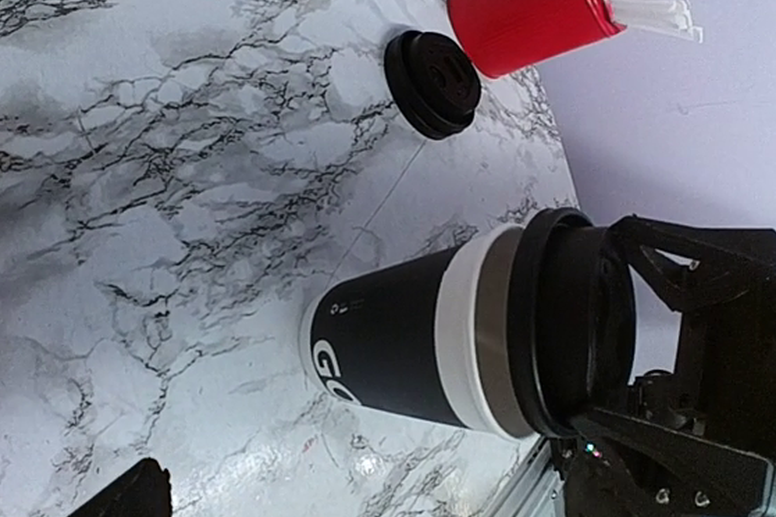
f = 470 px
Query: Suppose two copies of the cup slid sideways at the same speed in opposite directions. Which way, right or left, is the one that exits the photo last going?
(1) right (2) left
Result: 2
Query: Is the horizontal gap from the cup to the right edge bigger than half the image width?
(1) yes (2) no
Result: 2
